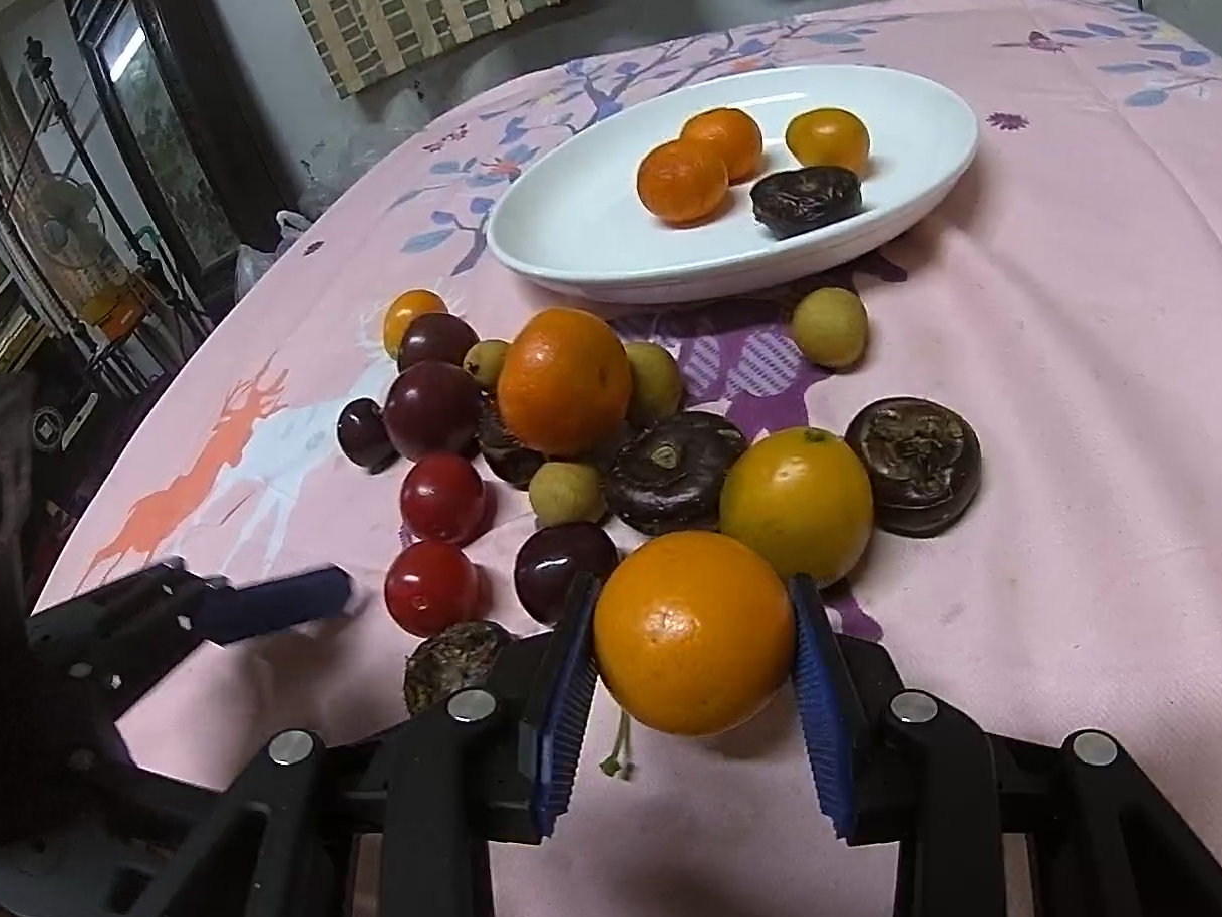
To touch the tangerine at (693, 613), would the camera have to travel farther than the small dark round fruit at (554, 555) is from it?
no

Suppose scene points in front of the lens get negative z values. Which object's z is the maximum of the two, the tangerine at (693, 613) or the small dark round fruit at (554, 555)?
the tangerine

